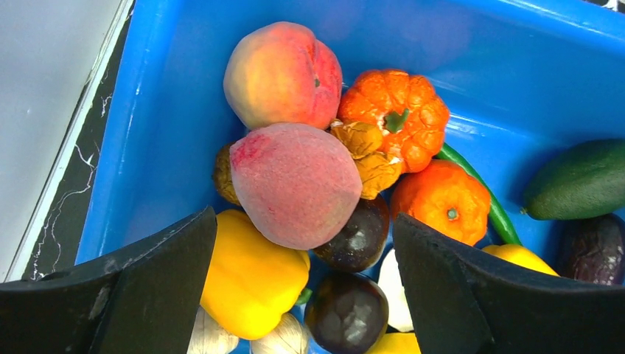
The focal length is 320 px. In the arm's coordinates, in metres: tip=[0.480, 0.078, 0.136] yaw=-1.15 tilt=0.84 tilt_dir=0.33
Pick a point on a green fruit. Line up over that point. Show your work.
Green fruit: pixel (575, 188)
Spot straight below the gripper: (301, 218)
Gap right in the picture: about 0.211 m
Gap up in the picture: about 0.009 m
Picture right, in the arm's axes = (cos(yaw), sin(yaw)) = (cos(-1.15), sin(-1.15)) = (0.408, -0.913)
Picture up, in the arm's axes = (-sin(yaw), cos(yaw)) = (0.913, 0.408)
Move = gap right * picture right + gap up * picture up = 0.211 * (0.408, -0.913) + 0.009 * (0.913, 0.408) = (0.094, -0.189) m
Goal = tip + move = (0.480, 0.078) + (0.094, -0.189) = (0.574, -0.111) m
Distance to move = sqrt(0.094^2 + (-0.189)^2) = 0.211 m
Lined up before the move (within 0.02 m)? 0.211 >= 0.02, so no
